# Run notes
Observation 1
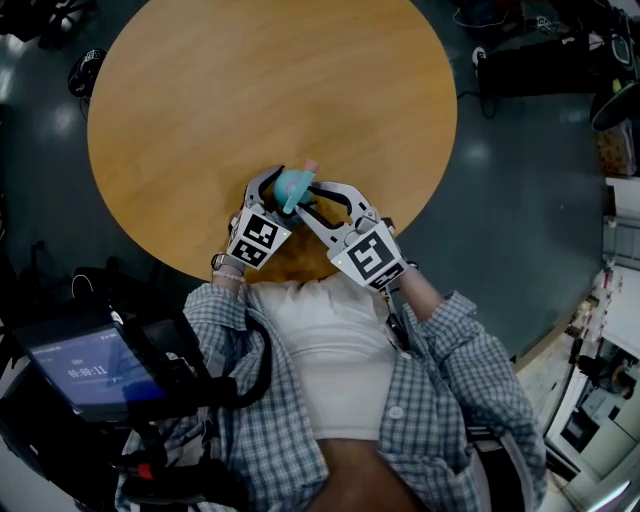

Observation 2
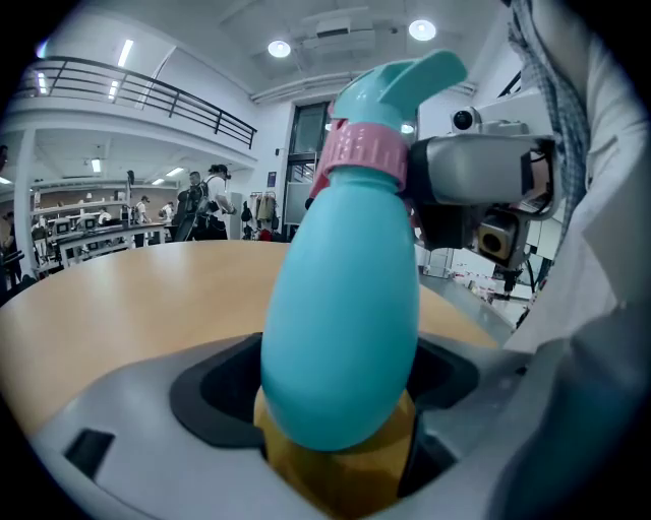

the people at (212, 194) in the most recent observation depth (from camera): 45.0 inches.
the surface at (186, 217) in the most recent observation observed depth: 47.3 inches.
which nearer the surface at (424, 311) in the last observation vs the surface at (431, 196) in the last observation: The surface at (431, 196) in the last observation.
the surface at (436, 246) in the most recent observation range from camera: 4.1 inches.
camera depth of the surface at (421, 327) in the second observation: 7.4 inches.
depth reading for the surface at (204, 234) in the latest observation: 53.9 inches.
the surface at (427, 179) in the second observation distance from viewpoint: 2.4 inches.
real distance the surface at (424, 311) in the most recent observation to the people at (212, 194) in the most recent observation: 65.4 inches.
